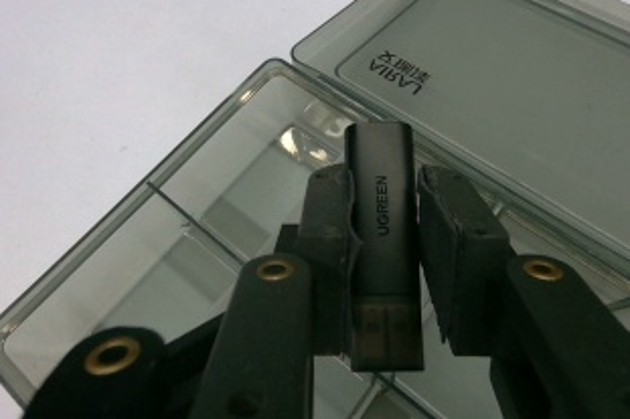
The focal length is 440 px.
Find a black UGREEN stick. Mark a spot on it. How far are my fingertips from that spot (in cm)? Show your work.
Where the fingertips would meet: at (382, 209), depth ≈ 11.2 cm
Black UGREEN stick: at (381, 237), depth ≈ 8.8 cm
Ahead = object depth - fingertip depth = 8.8 - 11.2 = -2.4 cm
Right of the fingertips ≈ -0.2 cm
Down from the fingertips ≈ 0.4 cm
Distance = sqrt(ahead^2 + right^2 + down^2) = sqrt((-2.4)^2 + (-0.2)^2 + 0.4^2) = 2.4 cm
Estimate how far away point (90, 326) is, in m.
0.160
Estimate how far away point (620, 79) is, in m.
0.197
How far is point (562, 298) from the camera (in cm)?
6.3
